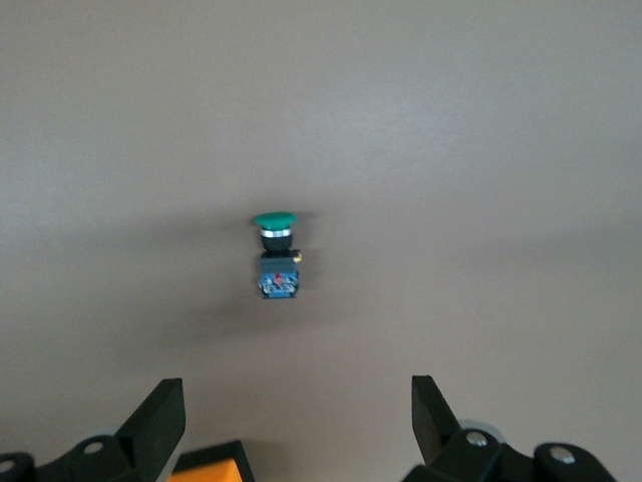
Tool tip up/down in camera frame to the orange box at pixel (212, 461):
down
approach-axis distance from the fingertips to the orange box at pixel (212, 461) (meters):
0.21
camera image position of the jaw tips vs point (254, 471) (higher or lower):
higher
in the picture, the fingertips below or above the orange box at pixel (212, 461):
above
